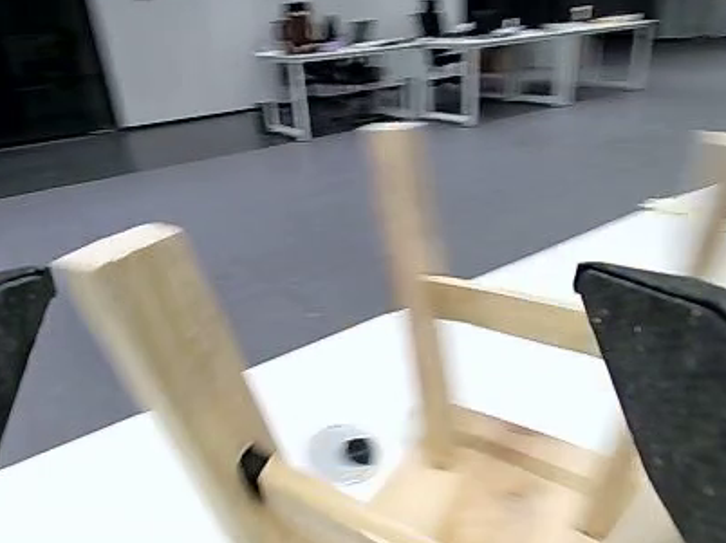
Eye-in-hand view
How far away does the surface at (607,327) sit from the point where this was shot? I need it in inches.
Roughly 3.8 inches from the viewpoint.
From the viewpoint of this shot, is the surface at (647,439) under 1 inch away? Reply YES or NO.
NO
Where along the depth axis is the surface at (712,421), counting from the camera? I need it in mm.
About 73 millimeters from the camera.
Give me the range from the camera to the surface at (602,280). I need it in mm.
It's roughly 97 millimeters from the lens.
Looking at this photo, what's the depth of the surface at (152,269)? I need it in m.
The depth is 0.161 meters.
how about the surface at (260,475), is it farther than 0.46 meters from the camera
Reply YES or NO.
NO
